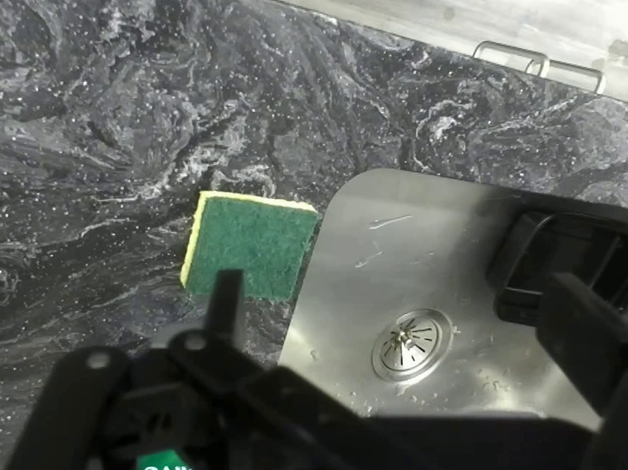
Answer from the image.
### Ignore everything else; how wide is the round drain seen at <412, 344>?
11.3cm

